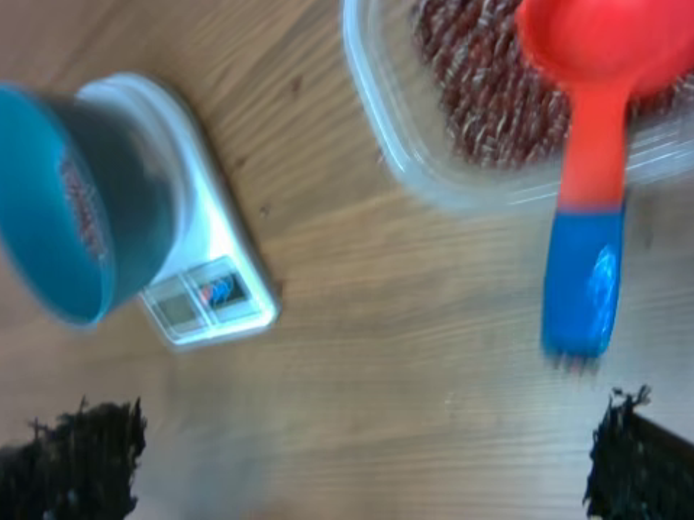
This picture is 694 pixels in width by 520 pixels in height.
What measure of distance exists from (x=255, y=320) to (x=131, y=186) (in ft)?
0.439

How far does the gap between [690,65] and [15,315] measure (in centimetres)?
84.5

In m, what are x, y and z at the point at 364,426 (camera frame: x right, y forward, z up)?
(0.014, 0.361, -0.128)

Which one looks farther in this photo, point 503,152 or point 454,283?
point 454,283

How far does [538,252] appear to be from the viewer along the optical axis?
243 millimetres

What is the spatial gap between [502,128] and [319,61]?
0.135m

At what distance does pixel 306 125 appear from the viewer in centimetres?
30.3

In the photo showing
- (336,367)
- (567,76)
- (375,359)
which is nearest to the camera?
(567,76)

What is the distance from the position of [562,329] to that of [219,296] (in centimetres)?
29.1

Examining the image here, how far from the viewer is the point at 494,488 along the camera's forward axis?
1.013 ft

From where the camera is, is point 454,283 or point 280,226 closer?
point 454,283

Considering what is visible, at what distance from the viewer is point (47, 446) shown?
0.074 metres

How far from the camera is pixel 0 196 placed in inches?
14.84

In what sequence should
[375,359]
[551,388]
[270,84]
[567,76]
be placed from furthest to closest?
[375,359], [270,84], [551,388], [567,76]

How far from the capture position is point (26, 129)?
1.179 feet

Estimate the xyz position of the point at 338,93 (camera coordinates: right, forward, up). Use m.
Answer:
(-0.005, 0.283, 0.100)

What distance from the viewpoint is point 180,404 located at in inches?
20.32

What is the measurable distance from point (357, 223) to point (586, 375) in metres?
0.161

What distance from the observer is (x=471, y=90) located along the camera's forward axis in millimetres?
203

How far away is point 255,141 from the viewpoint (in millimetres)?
332

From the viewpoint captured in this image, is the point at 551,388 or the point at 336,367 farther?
the point at 336,367

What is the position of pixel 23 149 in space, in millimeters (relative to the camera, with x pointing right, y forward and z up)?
(-248, 371, 85)

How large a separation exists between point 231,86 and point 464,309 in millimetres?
219
